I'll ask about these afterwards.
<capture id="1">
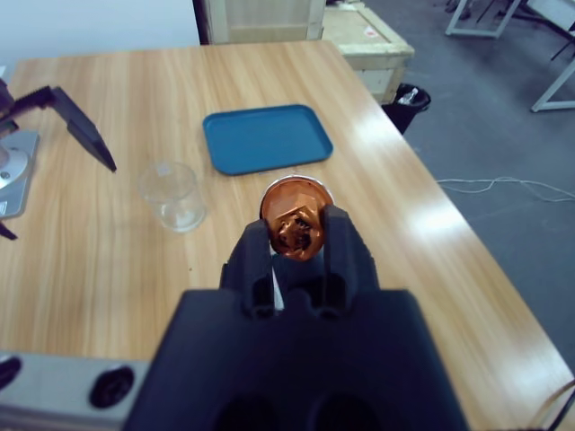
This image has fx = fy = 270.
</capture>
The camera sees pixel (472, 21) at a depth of 293.9cm.
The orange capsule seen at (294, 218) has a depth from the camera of 11.4cm.
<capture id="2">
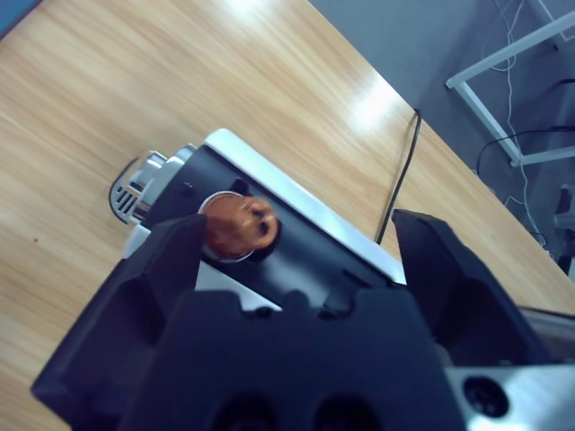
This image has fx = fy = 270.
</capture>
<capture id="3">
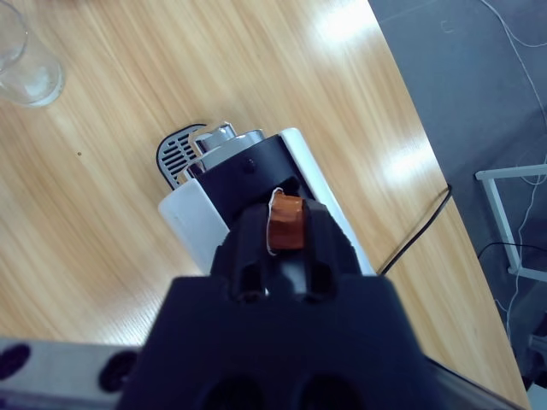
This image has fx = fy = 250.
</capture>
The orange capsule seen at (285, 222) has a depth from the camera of 11.0cm.
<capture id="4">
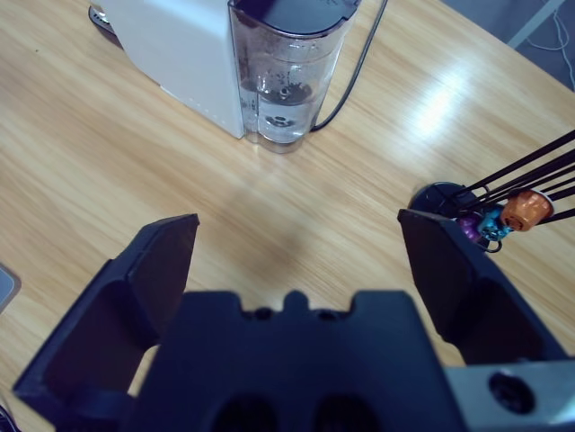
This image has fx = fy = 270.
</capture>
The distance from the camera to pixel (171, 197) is 31.5cm.
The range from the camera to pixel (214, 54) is 22.1cm.
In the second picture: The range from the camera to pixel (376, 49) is 134.5cm.
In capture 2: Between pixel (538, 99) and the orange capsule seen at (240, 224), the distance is 273.1cm.
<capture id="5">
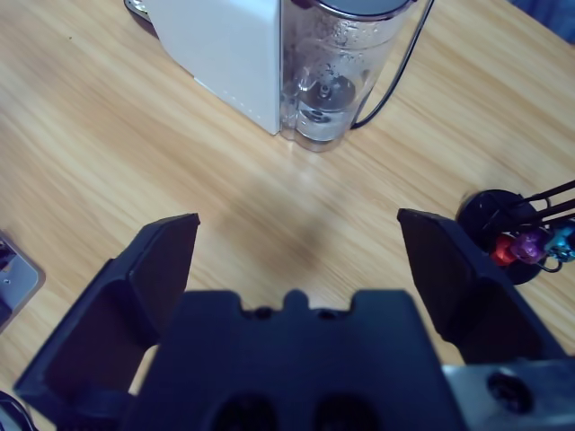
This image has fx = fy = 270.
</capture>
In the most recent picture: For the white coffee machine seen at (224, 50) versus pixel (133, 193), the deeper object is pixel (133, 193).
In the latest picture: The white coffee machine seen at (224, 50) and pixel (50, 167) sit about 23.8cm from each other.
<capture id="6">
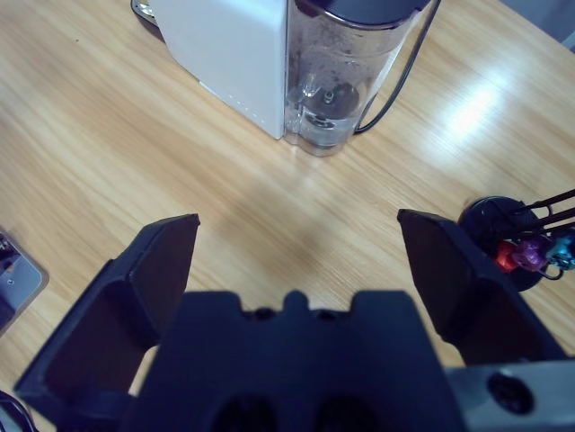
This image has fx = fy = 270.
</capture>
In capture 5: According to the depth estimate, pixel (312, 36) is 17.5cm from the camera.
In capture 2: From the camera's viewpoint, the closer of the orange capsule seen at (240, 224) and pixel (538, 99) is the orange capsule seen at (240, 224).
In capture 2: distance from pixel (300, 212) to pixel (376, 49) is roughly 154.9cm
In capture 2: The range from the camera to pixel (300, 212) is 15.0cm.
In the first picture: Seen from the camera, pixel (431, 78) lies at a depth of 220.9cm.
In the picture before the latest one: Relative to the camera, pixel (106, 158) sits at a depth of 30.0cm.
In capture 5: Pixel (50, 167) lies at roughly 29.3cm from the camera.
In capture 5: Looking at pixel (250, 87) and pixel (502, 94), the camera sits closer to pixel (250, 87).
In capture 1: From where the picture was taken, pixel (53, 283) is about 34.8cm away.
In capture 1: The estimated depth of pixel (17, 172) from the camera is 40.8cm.
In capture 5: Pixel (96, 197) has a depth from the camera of 29.0cm.
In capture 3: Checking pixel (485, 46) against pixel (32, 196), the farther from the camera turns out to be pixel (485, 46).
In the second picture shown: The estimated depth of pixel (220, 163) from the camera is 13.8cm.
